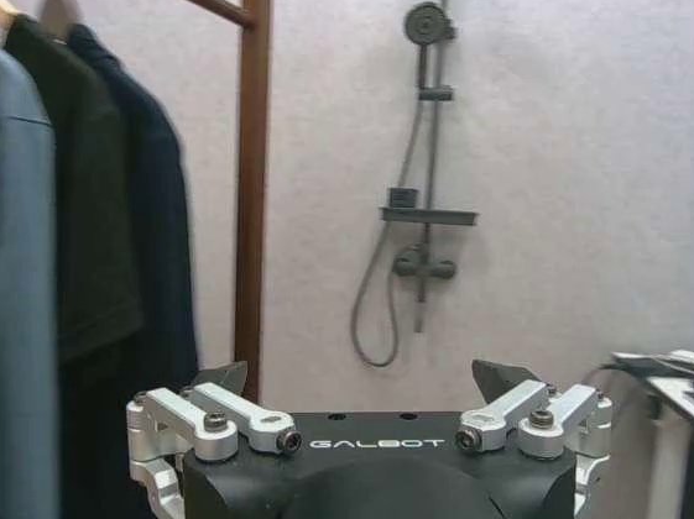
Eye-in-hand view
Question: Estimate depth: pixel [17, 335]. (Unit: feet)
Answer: 0.9

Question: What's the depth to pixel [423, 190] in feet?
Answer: 5.0

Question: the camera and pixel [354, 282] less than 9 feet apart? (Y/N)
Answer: Y.

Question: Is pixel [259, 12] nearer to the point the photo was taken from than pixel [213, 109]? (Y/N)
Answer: Y.

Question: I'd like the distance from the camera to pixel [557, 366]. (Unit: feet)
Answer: 4.9

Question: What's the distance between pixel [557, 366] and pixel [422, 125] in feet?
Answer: 2.8

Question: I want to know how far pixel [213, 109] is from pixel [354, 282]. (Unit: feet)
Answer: 2.5

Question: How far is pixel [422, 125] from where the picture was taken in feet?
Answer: 5.0

